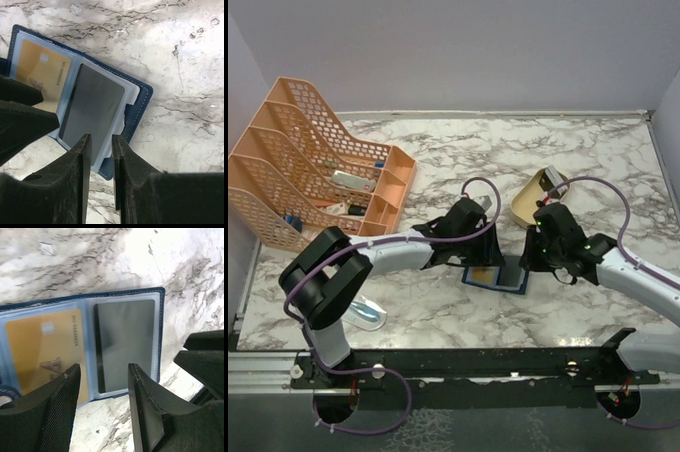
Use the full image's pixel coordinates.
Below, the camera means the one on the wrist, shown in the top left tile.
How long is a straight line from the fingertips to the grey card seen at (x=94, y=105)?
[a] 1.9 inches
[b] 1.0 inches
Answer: [a]
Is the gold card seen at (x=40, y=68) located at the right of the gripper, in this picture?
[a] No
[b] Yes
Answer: [a]
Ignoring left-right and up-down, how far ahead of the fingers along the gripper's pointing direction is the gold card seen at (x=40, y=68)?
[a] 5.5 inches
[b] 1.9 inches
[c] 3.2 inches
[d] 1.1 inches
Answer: [c]
